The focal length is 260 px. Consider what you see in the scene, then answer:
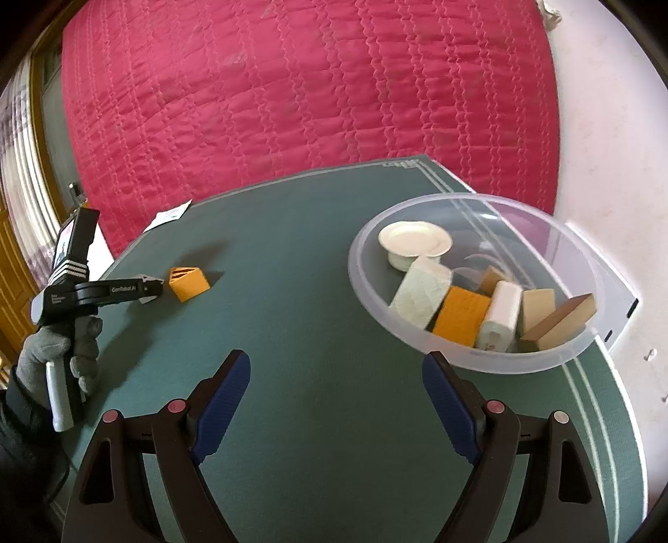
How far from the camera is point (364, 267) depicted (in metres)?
0.196

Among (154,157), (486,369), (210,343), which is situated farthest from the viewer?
(154,157)

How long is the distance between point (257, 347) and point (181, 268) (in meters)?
0.154

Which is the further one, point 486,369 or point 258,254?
point 258,254

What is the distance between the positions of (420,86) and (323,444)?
0.703 metres

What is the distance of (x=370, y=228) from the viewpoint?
0.234 metres

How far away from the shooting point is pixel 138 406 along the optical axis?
6.18 inches

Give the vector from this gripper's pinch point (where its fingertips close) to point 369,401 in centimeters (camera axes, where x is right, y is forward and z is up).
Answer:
(2.0, 1.4, -3.5)

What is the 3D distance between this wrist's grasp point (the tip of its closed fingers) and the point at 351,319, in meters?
0.070

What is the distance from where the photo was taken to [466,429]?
0.063 meters

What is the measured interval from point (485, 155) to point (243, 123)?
25.60 inches

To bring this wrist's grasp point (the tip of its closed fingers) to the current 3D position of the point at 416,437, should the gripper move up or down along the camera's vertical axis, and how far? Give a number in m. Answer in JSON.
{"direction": "down", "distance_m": 0.049}

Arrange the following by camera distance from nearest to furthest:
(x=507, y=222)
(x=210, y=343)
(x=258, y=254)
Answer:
(x=210, y=343) < (x=507, y=222) < (x=258, y=254)

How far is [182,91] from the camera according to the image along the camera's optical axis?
46.5 cm

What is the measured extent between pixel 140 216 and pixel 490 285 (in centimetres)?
96.9

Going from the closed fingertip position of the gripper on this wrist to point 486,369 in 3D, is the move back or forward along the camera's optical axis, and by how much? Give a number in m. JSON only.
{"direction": "back", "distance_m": 0.021}

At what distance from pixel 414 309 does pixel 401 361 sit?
3.6 cm

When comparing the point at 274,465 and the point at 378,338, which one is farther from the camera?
the point at 378,338

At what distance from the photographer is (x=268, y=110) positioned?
526 mm

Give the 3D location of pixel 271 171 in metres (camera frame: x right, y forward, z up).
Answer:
(-0.168, 0.621, 0.293)

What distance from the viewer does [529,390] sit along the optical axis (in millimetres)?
118

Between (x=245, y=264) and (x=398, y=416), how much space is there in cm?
24.2

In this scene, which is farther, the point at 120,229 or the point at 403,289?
the point at 120,229

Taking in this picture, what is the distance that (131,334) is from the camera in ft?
0.775

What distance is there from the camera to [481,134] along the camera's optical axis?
52.3 cm

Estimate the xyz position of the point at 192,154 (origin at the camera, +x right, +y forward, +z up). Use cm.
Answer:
(-40.2, 58.2, 36.4)

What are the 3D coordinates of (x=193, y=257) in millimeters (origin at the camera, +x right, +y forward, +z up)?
(-217, 354, 39)
